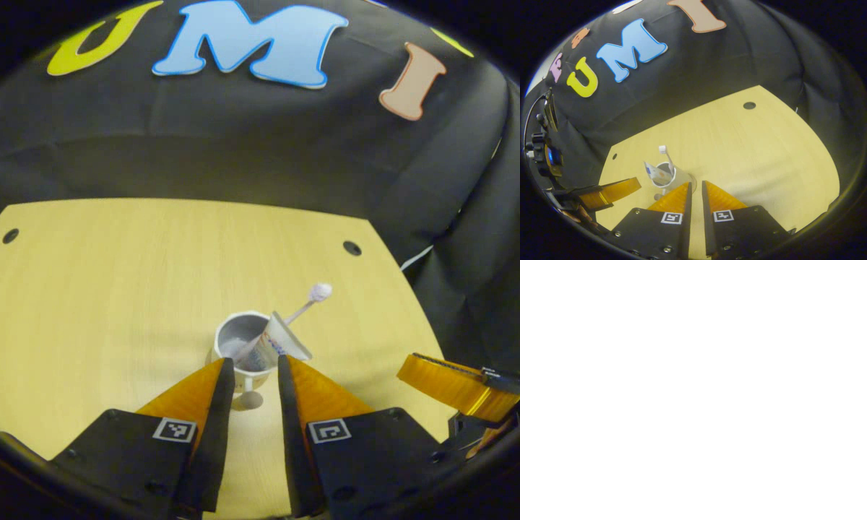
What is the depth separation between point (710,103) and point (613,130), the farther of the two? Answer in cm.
11.2 cm more distance.
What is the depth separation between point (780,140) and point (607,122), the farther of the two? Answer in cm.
34.0 cm more distance.
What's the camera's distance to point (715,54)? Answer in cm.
The camera is 40.7 cm from point (715,54).
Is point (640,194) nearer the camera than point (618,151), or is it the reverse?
Point (640,194).
